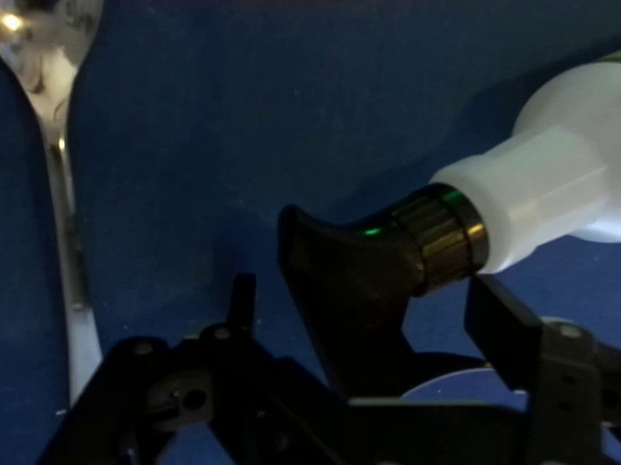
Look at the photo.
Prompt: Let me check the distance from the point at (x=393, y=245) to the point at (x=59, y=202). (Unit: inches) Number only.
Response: 3.8

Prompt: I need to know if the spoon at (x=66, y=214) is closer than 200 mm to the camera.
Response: Yes

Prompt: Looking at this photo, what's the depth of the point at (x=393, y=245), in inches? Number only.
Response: 5.5

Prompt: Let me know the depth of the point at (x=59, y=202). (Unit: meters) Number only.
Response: 0.128

